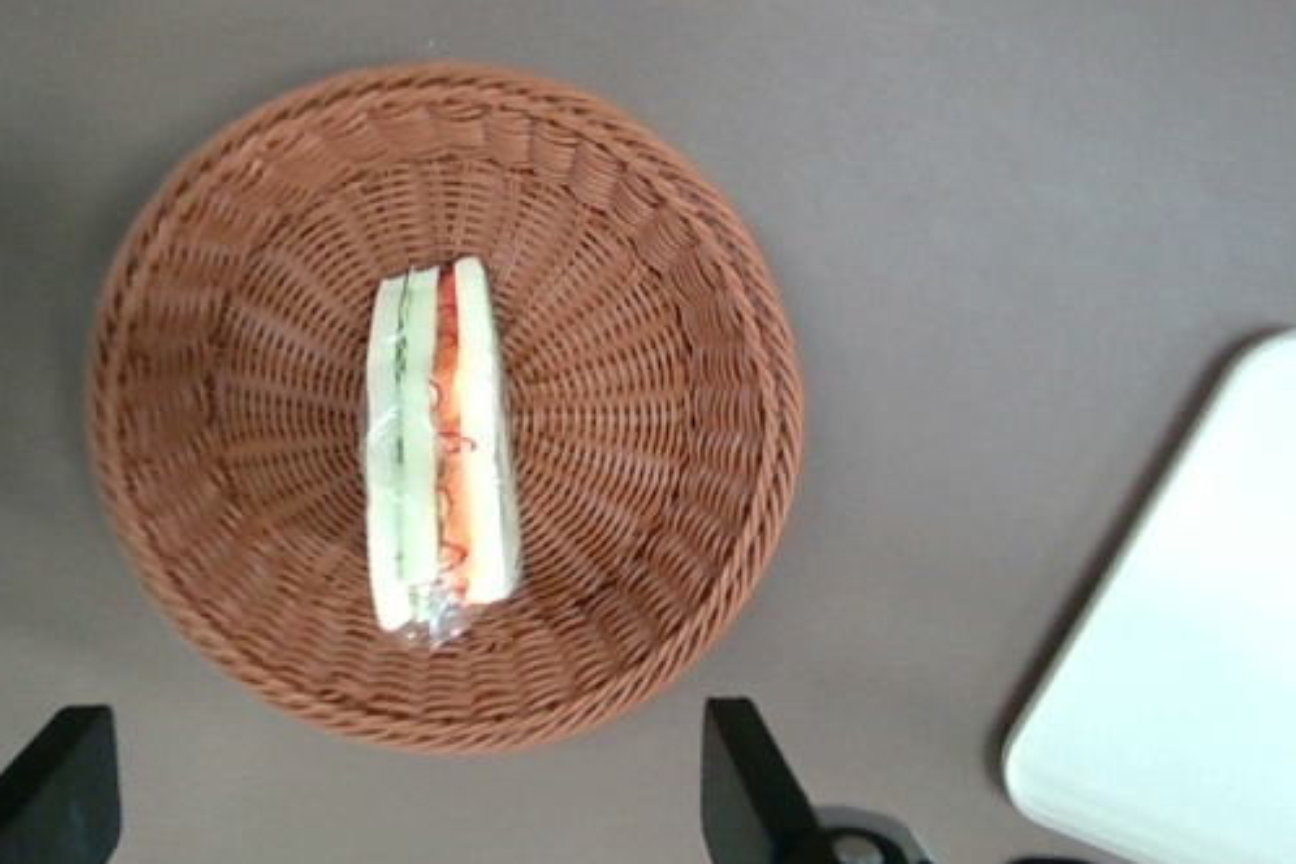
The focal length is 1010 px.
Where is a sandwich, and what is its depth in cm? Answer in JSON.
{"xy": [441, 448], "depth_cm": 37.3}
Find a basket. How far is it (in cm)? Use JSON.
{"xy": [693, 373], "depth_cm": 44.8}
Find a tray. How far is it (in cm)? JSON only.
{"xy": [1224, 657], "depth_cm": 48.2}
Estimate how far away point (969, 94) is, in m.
0.428
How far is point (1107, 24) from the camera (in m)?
0.420
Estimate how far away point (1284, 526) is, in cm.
46.6
